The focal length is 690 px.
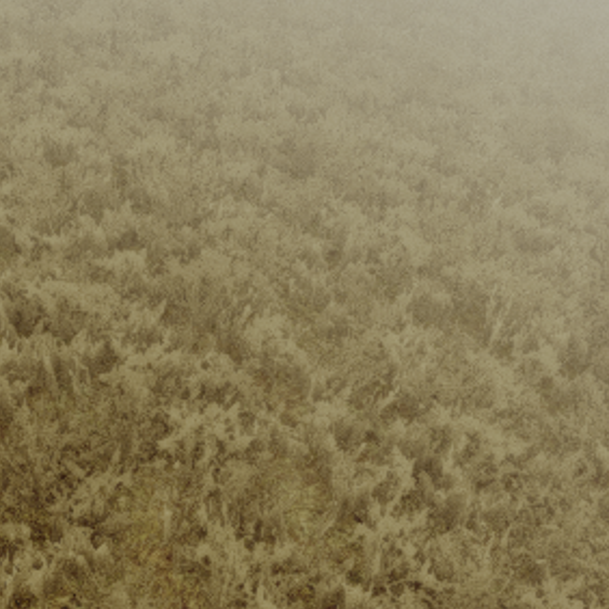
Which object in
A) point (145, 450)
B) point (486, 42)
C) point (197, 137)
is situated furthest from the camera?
point (486, 42)

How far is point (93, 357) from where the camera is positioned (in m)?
4.89

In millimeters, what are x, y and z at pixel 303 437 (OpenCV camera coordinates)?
(-42, 873, 5041)

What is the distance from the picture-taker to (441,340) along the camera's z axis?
6.19 meters

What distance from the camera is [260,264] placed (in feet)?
20.3

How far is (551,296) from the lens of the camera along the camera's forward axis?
250 inches

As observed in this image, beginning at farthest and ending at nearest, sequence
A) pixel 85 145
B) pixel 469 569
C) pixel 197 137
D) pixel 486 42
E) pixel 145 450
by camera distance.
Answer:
pixel 486 42 → pixel 197 137 → pixel 85 145 → pixel 145 450 → pixel 469 569

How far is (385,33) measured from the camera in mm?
12209

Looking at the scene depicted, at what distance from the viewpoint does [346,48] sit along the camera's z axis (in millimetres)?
11153

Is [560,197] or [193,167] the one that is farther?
[560,197]

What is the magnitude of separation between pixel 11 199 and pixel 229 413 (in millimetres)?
3165

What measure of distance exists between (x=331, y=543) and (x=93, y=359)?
1.95 meters

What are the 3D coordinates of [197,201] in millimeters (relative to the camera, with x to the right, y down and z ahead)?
(-1040, -997, 6584)

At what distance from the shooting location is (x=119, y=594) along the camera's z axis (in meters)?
3.47

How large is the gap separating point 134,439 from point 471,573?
1.96 m

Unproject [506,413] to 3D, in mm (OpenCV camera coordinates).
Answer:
(1497, 777, 5898)

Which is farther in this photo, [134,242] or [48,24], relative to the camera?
[48,24]

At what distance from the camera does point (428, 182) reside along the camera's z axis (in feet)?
25.9

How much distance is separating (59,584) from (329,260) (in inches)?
154

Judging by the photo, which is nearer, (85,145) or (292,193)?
(292,193)

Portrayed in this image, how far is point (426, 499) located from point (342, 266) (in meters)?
2.47

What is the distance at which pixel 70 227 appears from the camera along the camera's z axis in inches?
243

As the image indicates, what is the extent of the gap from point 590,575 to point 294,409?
199 cm
